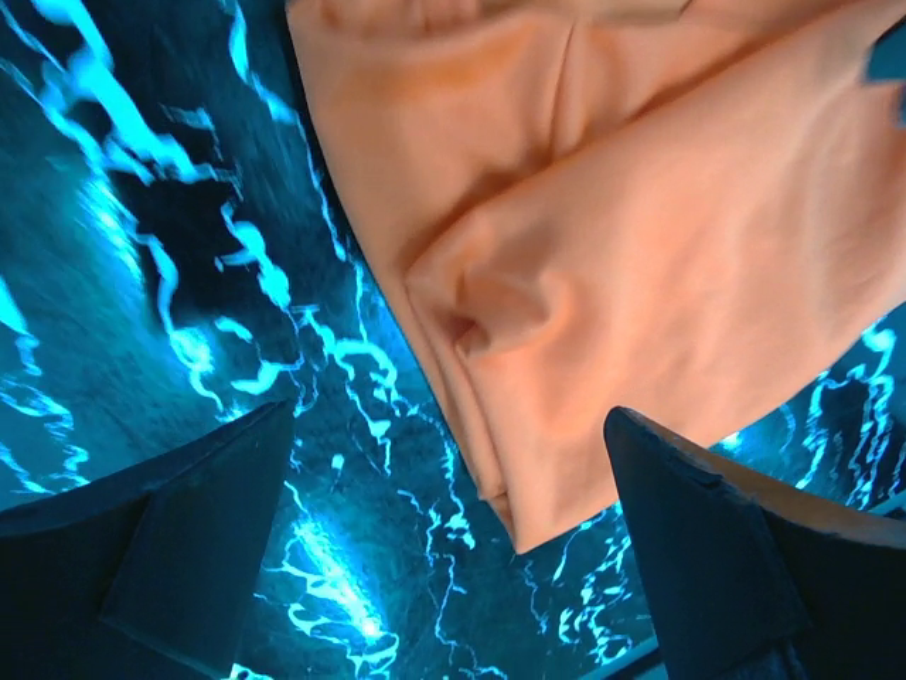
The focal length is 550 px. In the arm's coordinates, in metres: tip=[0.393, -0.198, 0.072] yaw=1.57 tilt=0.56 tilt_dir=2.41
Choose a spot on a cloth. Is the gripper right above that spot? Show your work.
Cloth: pixel (612, 204)
Spot straight below the gripper: (387, 330)
Gap right in the picture ≈ 0.066 m
Gap up in the picture ≈ 0.047 m
Picture right, in the arm's axes = (cos(yaw), sin(yaw)) = (cos(1.57), sin(1.57)) = (0.001, 1.000)
Picture up, in the arm's axes = (-sin(yaw), cos(yaw)) = (-1.000, 0.001)
Move = gap right × picture right + gap up × picture up = 0.066 × (0.001, 1.000) + 0.047 × (-1.000, 0.001) = (-0.047, 0.066) m
Target = tip + move = (0.393, -0.198) + (-0.047, 0.066) = (0.346, -0.132) m
Distance to move = √((-0.047)² + 0.066²) = 0.081 m
Lined up (within 0.02 m)? 0.081 ≥ 0.02, so no
